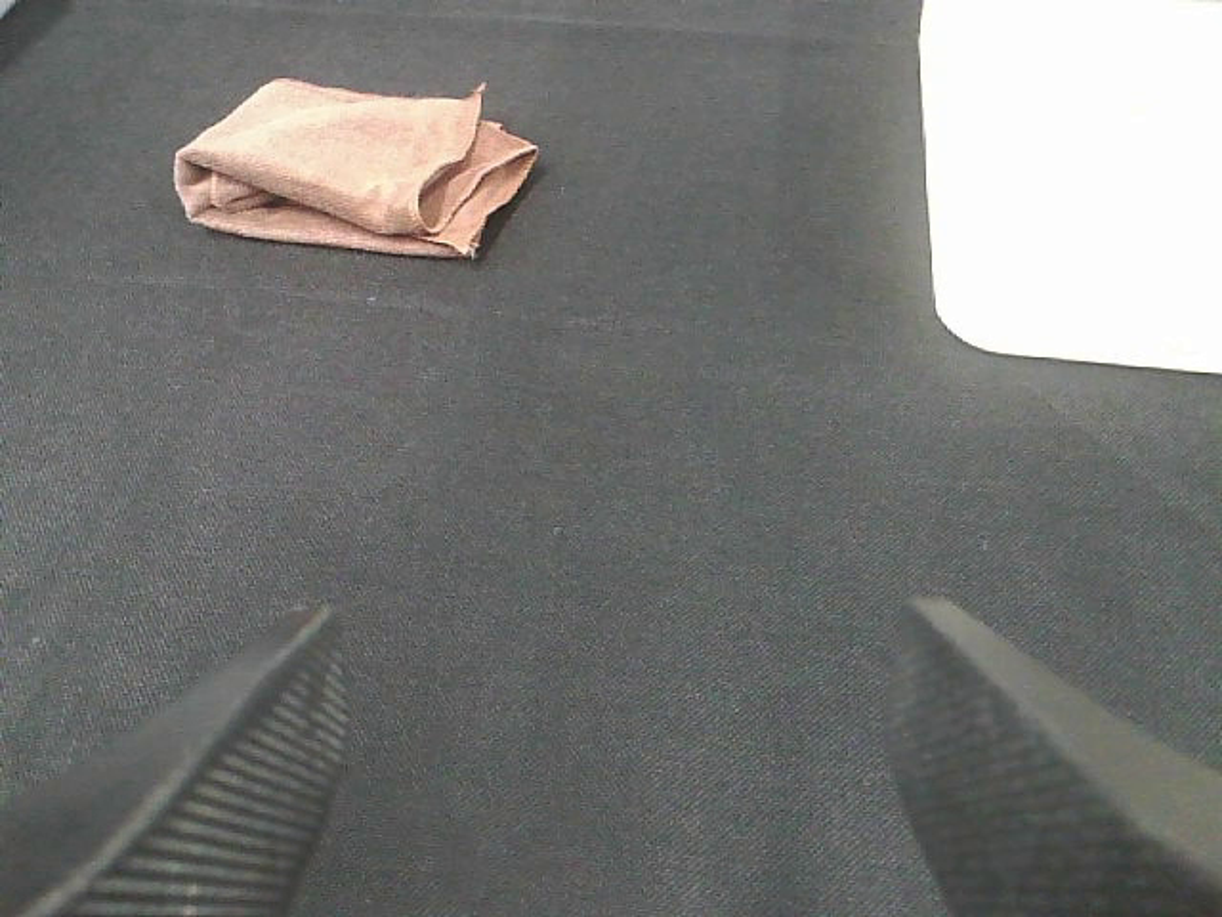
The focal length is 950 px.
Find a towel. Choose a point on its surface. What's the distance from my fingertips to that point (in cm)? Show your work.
Where the fingertips would meet: pixel (613, 674), depth ≈ 12.0 cm
Towel: pixel (312, 163), depth ≈ 52.2 cm
Forward = object depth - fingertip depth = 52.2 - 12.0 = 40.2 cm
Right of the fingertips ≈ -16.3 cm
Down from the fingertips ≈ -17.4 cm
Straight-line distance = √(forward² + right² + down²) = √(40.2² + (-16.3)² + (-17.4)²) = 46.7 cm
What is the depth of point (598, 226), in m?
0.54
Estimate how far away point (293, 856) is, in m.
0.10
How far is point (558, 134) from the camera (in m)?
0.60
